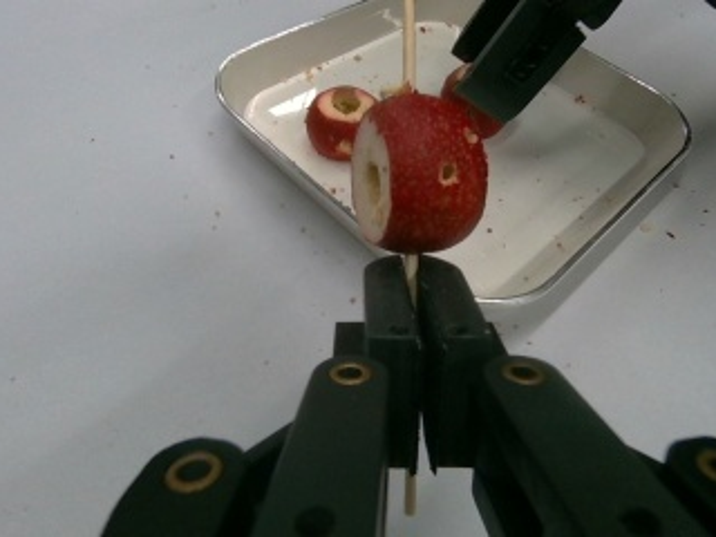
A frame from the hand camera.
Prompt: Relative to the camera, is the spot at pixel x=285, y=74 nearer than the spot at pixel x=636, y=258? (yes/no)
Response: No

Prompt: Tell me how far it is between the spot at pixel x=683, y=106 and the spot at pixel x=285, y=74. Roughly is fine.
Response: 19 centimetres

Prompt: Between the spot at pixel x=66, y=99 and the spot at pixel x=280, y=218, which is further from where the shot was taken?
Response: The spot at pixel x=66, y=99

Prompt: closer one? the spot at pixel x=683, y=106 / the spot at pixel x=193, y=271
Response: The spot at pixel x=193, y=271

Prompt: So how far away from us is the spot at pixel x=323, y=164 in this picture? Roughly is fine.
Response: 19 centimetres

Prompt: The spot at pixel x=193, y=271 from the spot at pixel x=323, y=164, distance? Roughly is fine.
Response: 6 centimetres

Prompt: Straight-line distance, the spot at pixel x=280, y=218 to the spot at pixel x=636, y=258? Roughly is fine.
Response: 13 centimetres

